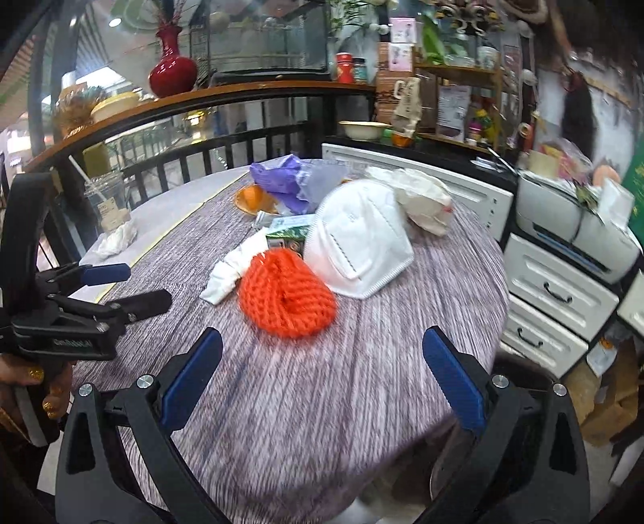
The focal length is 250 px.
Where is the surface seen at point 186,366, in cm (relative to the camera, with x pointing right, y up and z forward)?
(-5.1, -3.9, 7.6)

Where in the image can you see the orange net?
(287, 296)

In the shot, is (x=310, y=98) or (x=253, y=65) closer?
(x=253, y=65)

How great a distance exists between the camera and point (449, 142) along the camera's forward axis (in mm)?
724

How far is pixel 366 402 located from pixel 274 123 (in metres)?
1.643

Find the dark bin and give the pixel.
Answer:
[519, 371]

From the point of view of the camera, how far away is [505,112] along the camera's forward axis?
1.987 feet

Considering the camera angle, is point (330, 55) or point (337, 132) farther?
point (337, 132)

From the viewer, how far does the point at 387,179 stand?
293 mm

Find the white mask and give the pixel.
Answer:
(358, 248)

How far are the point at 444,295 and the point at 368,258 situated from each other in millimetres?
90

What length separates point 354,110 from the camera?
49.66 inches

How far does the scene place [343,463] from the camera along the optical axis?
0.371 ft

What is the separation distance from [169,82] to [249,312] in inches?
42.63

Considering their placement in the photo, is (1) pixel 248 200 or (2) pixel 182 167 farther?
(2) pixel 182 167

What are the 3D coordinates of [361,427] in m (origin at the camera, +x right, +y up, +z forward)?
(0.025, -0.108, 0.133)

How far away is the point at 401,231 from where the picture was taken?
0.233m

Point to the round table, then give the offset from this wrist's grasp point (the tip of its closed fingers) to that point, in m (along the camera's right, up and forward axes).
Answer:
(322, 423), offset (-0.002, -0.070, 0.008)

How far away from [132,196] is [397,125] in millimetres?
1374

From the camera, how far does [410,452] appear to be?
0.397 ft

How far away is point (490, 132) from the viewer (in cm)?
67.3
